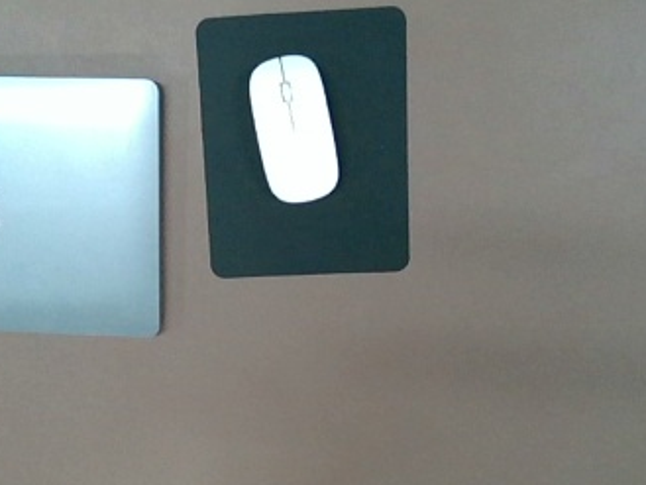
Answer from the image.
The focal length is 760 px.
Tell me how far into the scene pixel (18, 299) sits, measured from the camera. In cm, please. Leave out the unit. 62.8
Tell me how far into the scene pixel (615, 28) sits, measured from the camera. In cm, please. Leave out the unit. 61.4
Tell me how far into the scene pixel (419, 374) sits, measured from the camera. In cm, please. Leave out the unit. 65.3
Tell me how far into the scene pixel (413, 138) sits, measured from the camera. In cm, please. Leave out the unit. 62.2
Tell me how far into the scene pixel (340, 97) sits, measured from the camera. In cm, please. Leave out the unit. 61.5
